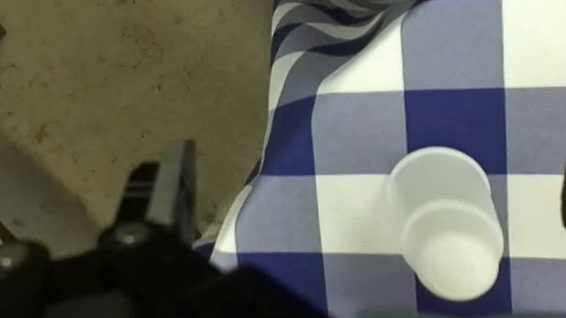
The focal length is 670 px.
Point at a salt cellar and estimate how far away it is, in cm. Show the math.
Location: (451, 246)
Edges: (391, 240), (494, 211)
Size in pixels = sqrt((494 - 391)^2 + (240 - 211)^2) = 107 px
Real size: about 4.4 cm
Depth = focal length * real size / size in pixels = 670 * 4.4 / 107 = 27.6 cm
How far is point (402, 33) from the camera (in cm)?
30.7
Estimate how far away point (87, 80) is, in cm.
142.5
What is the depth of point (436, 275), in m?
0.258
